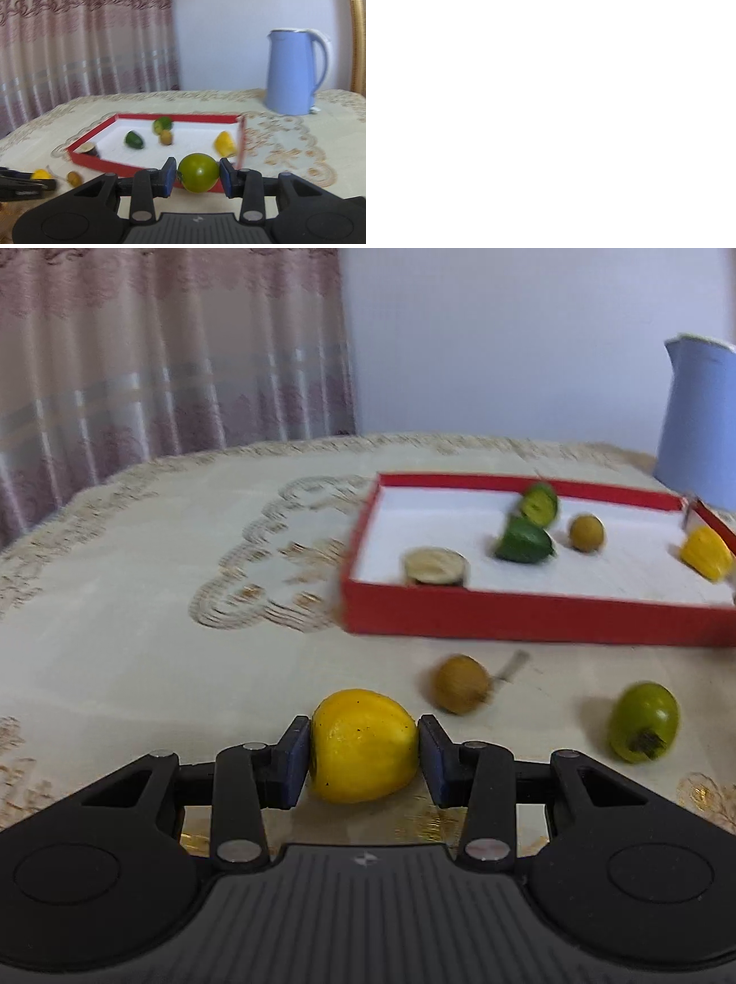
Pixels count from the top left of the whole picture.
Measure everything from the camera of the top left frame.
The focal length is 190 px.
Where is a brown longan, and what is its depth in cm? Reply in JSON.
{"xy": [74, 178], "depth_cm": 24.4}
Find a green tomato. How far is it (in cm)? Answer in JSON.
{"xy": [198, 172], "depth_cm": 12.2}
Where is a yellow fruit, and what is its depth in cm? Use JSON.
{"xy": [41, 174], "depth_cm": 21.4}
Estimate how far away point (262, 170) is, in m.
0.272
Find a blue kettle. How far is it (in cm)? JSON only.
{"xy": [296, 72], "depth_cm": 43.1}
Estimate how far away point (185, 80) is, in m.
1.505
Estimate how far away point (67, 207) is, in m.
0.052
